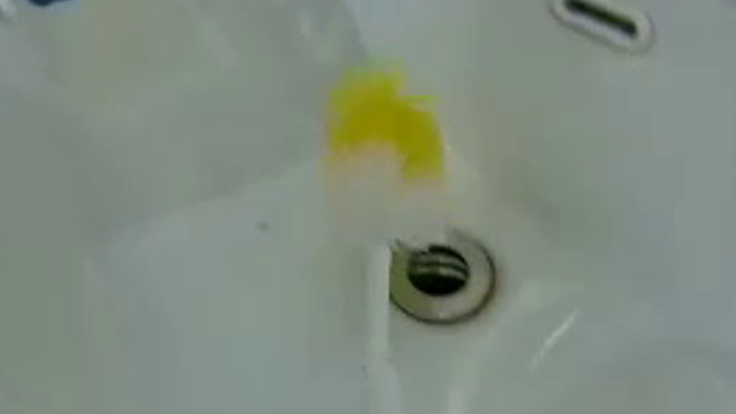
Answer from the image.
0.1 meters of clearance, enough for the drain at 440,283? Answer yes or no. Yes
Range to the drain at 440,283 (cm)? 22.2
